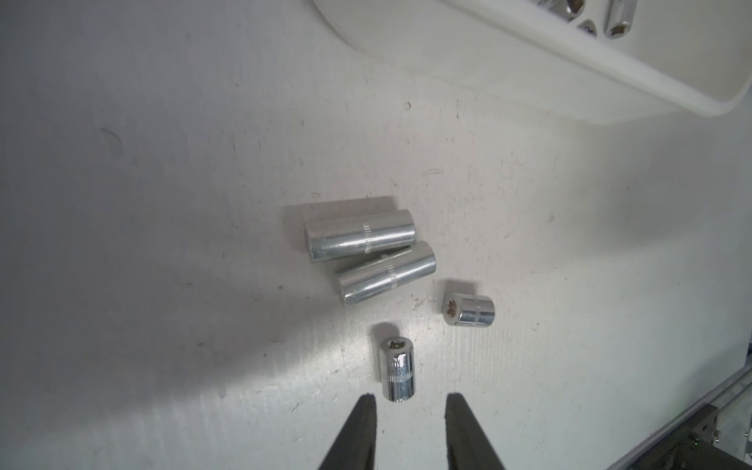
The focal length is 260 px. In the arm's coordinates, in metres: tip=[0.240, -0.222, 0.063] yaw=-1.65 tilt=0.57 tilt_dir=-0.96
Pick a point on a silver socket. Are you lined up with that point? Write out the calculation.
Silver socket: at (395, 349)
Going straight down, the gripper lands at: (355, 344)
Offset right in the picture ≈ 0.018 m
Offset up in the picture ≈ -0.004 m
Picture right, in the arm's axes = (cos(yaw), sin(yaw)) = (cos(-1.65), sin(-1.65)) = (-0.079, -0.997)
Picture up, in the arm's axes = (-sin(yaw), cos(yaw)) = (0.997, -0.079)
Move = offset right × picture right + offset up × picture up = 0.018 × (-0.079, -0.997) + (-0.004) × (0.997, -0.079) = (-0.005, -0.018) m
Target = tip + move = (0.240, -0.222) + (-0.005, -0.018) = (0.235, -0.240) m
Length of the move = √((-0.005)² + (-0.018)²) = 0.019 m
Lined up (within 0.02 m)? 0.019 < 0.02, so yes
